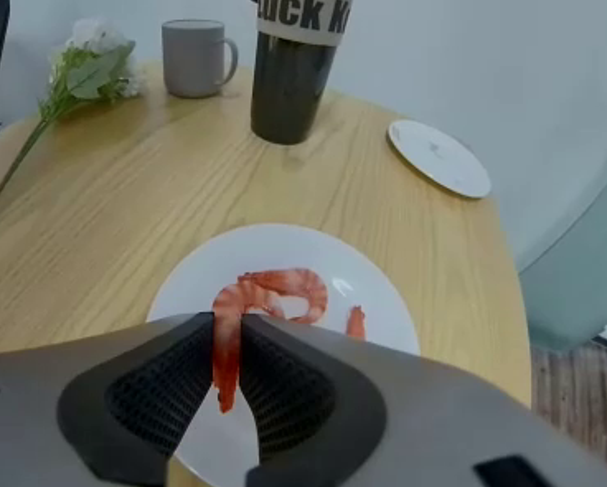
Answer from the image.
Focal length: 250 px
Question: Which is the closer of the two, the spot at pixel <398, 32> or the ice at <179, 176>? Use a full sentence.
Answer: I don't see the ice anywhere in the frame.

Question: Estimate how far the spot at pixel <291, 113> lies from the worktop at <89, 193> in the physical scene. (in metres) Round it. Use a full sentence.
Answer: The spot at pixel <291, 113> lies at a distance from the worktop at <89, 193> of about 0.20 m.

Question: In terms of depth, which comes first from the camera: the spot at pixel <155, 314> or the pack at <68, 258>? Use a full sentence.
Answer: The camera can't see the pack from here.

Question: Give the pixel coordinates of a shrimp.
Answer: <223, 359>

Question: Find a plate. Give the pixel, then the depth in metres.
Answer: <203, 274>, 0.14 m

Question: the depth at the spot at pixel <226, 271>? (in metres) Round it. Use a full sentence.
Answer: The spot at pixel <226, 271> sits 0.15 m from the camera.

